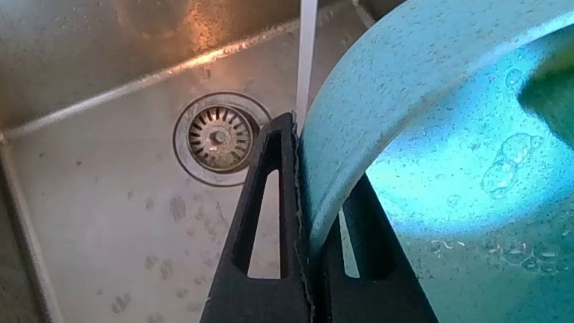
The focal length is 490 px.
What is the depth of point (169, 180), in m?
0.563
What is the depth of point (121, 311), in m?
0.505
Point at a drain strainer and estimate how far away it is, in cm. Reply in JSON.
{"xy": [222, 120], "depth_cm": 59.0}
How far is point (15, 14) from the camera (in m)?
0.441
